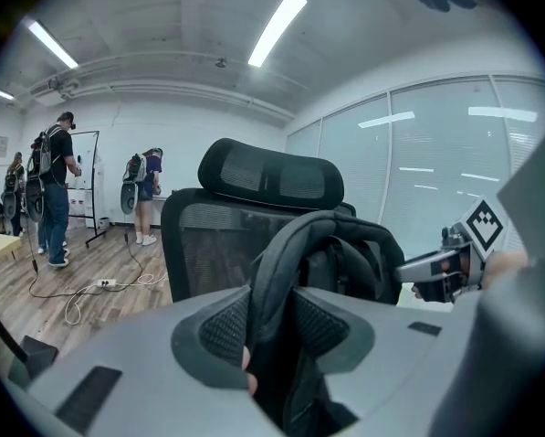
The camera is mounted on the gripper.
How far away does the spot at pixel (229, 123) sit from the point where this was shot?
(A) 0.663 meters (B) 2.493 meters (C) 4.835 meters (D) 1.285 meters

B

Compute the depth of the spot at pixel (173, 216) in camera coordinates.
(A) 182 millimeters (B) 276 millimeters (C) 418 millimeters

B

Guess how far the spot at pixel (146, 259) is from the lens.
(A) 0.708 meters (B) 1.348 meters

B

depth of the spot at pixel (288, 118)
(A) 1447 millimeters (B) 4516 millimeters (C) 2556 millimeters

C

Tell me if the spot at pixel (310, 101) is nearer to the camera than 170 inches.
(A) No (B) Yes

B

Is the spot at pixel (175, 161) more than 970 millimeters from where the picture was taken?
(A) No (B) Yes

B

